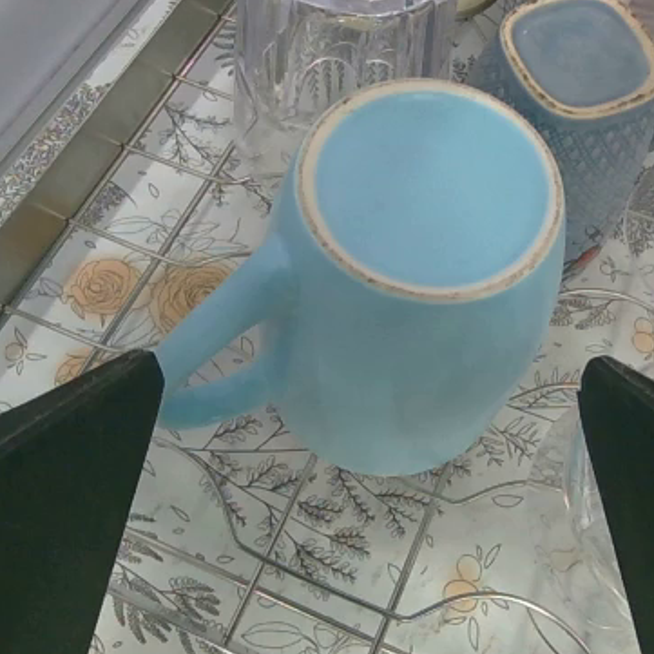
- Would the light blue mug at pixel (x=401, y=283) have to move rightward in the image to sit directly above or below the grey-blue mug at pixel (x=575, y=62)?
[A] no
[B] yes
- [B]
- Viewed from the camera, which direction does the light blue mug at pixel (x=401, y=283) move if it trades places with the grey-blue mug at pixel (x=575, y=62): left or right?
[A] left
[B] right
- [B]
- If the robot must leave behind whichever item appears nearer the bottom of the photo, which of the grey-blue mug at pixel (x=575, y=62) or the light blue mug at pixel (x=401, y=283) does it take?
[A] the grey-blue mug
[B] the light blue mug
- [A]
